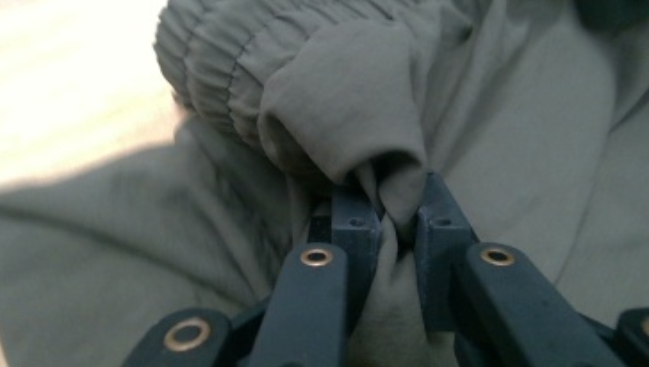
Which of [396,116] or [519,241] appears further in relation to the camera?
[519,241]

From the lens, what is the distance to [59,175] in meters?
0.164

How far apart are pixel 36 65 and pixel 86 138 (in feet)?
0.234

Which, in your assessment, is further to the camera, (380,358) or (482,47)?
(482,47)

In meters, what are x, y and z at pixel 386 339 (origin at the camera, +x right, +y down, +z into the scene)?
(0.013, 0.032, 0.079)

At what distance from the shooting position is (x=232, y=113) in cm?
11.3

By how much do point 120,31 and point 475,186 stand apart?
0.724 feet

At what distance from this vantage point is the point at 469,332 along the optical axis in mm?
69

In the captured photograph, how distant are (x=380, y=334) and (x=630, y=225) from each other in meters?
0.110

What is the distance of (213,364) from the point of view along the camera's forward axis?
2.04 inches

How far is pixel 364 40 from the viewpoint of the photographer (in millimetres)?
92

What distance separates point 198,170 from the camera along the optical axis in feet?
0.444

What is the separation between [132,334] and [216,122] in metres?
0.065

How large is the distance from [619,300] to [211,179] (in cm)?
13.4

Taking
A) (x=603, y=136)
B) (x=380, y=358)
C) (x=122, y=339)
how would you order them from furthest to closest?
1. (x=603, y=136)
2. (x=122, y=339)
3. (x=380, y=358)

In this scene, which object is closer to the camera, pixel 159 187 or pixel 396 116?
pixel 396 116

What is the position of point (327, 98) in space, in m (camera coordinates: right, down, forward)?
(0.001, -0.019, 0.088)

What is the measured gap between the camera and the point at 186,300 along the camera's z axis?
0.366 feet

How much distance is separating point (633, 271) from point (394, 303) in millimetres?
92

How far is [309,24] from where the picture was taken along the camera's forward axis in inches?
3.87

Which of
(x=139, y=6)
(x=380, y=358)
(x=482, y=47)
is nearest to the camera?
(x=380, y=358)

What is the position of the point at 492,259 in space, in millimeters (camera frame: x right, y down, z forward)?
(31, 14, 71)

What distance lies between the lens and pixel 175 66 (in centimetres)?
12.4
